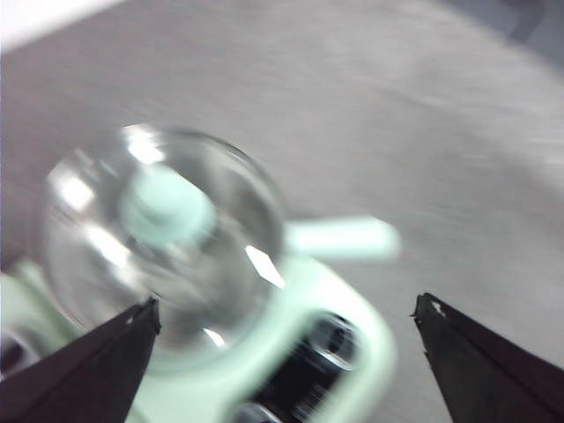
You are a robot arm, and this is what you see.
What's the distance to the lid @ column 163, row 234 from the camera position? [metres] Maybe 0.234 m.
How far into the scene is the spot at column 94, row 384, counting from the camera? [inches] About 3.5 in from the camera.
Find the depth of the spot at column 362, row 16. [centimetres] The camera is 66.4 cm from the spot at column 362, row 16.
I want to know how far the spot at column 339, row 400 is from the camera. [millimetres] Depth: 303 mm.
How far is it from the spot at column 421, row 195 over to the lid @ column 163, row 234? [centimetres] It's about 35.0 cm.
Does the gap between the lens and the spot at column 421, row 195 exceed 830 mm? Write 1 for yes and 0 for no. 0
